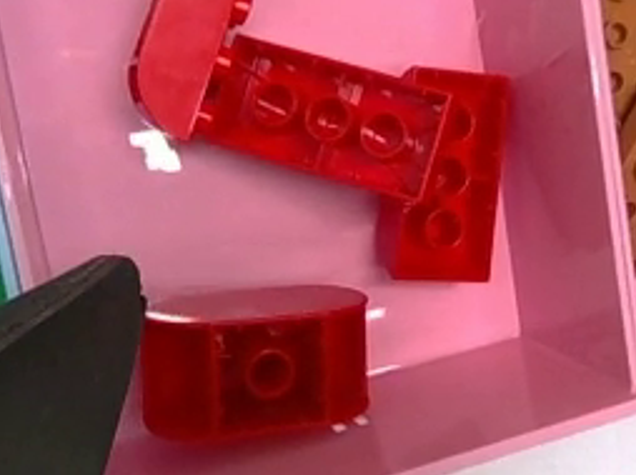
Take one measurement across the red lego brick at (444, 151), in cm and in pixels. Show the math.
Actual size: about 6.2 cm
Edge pixels: (432, 277), (453, 71)
Size in the image = sqrt((453 - 432)^2 + (277 - 71)^2) = 207 px
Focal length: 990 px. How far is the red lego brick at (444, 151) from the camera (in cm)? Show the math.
Distance = focal length * actual size / size in the image = 990 * 6.2 / 207 = 29.7 cm
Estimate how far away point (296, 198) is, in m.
0.30
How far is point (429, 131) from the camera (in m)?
0.28
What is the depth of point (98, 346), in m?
0.14
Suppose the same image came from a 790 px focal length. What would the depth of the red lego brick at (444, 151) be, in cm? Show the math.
Distance = focal length * actual size / size in the image = 790 * 6.2 / 207 = 23.7 cm
